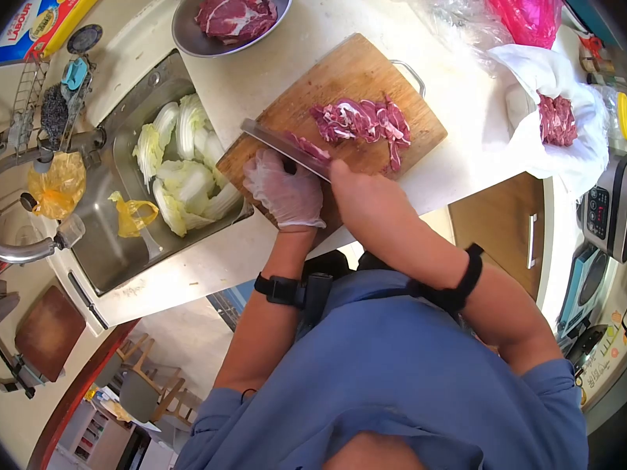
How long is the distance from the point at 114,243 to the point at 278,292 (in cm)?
77.7

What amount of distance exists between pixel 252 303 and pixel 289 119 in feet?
0.89

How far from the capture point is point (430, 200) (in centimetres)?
38.2

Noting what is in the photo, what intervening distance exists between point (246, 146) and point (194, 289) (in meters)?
0.33

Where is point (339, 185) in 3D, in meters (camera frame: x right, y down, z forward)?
(0.030, -0.057, 0.274)

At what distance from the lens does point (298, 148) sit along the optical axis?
0.32m

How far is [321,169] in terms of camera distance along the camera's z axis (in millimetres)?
329

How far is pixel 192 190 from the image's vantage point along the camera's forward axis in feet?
1.57

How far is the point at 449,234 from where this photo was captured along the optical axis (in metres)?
1.29

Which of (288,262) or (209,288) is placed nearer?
(288,262)

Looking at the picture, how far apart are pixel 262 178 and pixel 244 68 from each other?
0.664 ft

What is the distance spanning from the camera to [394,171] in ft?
1.15

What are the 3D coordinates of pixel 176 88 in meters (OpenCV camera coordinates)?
(-0.296, -0.322, 0.392)

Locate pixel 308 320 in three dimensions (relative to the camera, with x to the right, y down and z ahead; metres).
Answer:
(-0.007, 0.119, 0.322)

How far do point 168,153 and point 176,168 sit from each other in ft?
0.15

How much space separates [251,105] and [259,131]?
71mm

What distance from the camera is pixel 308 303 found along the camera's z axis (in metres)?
0.32

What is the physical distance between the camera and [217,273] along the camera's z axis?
46.3cm

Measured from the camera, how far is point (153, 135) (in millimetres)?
430
